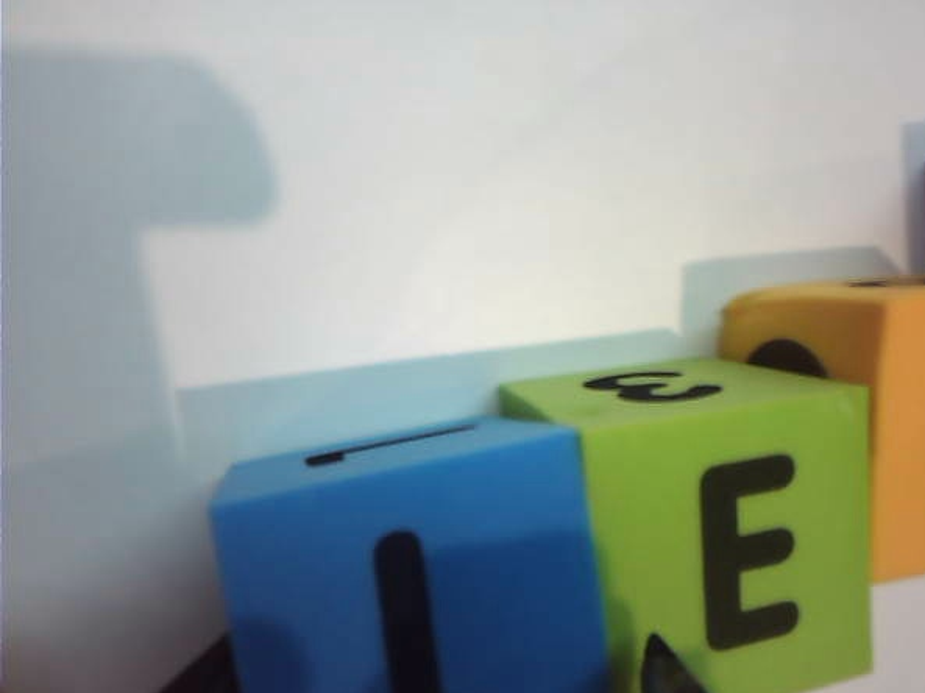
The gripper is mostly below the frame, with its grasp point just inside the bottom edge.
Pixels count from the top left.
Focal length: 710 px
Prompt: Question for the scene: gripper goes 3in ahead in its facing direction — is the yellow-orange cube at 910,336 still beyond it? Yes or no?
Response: no

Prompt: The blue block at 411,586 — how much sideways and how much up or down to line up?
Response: 0.2in to the left and 0.3in up

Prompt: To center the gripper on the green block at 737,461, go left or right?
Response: right

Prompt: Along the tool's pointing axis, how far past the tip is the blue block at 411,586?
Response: 0.2in

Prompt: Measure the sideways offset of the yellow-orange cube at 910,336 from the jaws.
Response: 2.9in to the right

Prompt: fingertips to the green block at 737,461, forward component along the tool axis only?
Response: 1.0in

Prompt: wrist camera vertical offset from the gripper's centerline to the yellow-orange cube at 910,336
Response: 1.1in up

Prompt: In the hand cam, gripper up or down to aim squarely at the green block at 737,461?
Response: up

